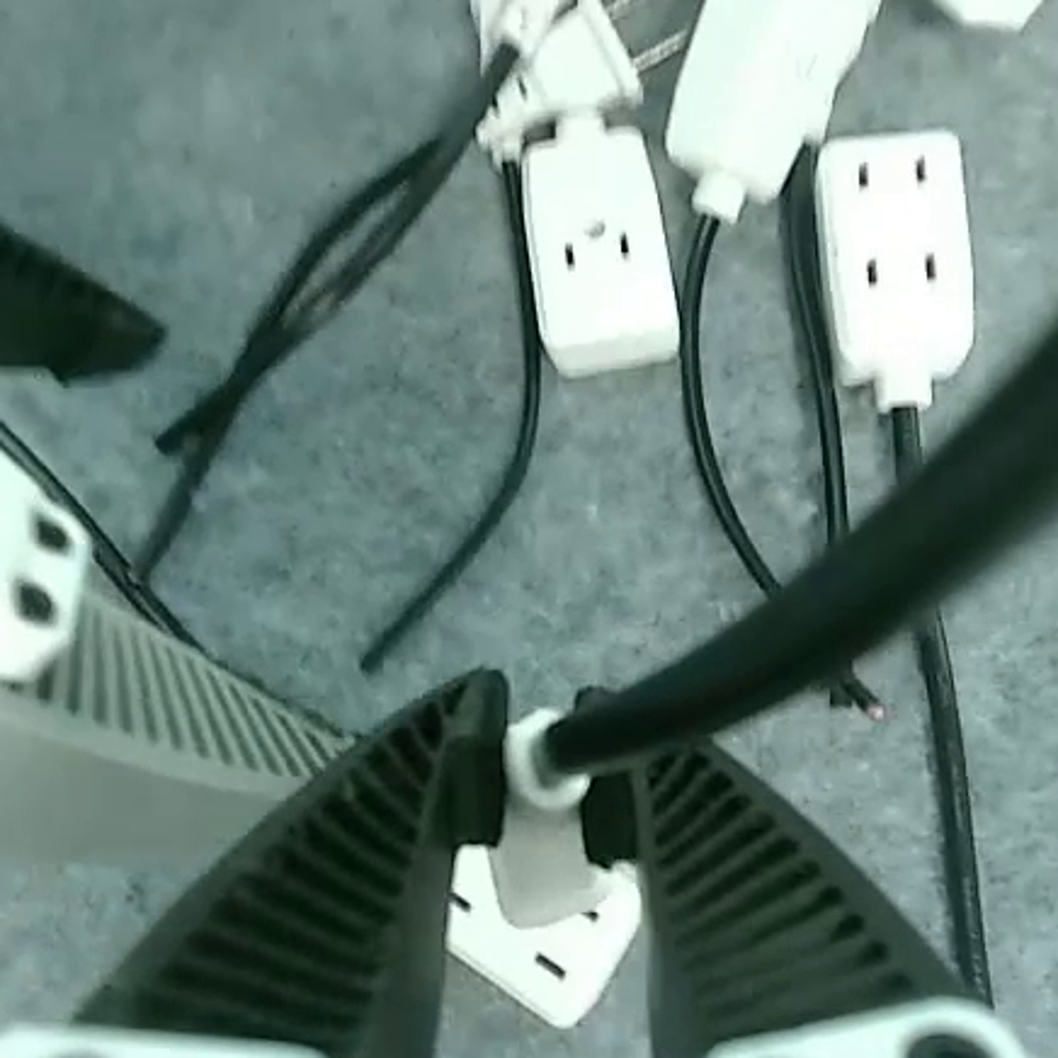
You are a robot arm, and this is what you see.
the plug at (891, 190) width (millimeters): 30
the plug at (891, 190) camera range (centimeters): 23.3
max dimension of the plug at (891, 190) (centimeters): 5.8
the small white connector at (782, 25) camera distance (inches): 9.0
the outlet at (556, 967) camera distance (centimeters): 20.6
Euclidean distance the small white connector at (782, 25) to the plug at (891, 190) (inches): 1.6
